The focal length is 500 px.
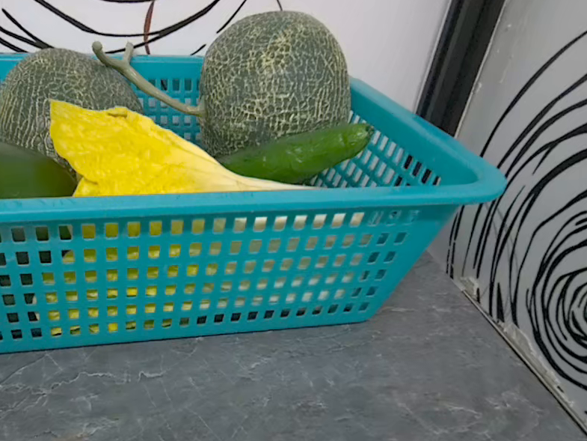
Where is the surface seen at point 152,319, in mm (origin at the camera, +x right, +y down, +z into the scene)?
(-81, 53, 275)

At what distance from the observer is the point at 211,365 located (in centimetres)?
28.6

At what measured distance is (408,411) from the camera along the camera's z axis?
289mm

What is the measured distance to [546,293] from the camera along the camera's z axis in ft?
1.381

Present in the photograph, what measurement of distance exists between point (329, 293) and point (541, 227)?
0.203 meters

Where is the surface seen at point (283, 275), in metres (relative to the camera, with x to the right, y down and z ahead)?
(-0.007, 0.030, 0.286)

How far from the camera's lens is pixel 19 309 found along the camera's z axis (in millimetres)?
236

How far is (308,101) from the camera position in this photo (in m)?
0.363

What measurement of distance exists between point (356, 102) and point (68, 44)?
24.4cm

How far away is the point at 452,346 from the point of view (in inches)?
13.72

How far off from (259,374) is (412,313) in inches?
5.17

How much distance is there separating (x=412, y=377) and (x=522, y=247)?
18.1 centimetres

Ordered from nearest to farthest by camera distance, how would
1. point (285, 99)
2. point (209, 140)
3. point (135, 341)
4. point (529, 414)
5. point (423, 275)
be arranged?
point (135, 341) → point (529, 414) → point (285, 99) → point (209, 140) → point (423, 275)

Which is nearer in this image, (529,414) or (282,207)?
(282,207)

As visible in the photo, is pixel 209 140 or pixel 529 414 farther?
pixel 209 140

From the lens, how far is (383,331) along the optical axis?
346 millimetres

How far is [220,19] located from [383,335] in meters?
0.287

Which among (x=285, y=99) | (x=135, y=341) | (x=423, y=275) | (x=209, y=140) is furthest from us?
(x=423, y=275)

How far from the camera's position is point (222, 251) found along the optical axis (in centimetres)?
25.9

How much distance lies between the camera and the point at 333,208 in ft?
0.818

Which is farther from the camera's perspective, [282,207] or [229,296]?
[229,296]

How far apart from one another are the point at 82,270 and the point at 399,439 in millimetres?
185

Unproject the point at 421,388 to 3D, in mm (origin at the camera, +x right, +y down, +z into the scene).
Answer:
(72, 93, 307)
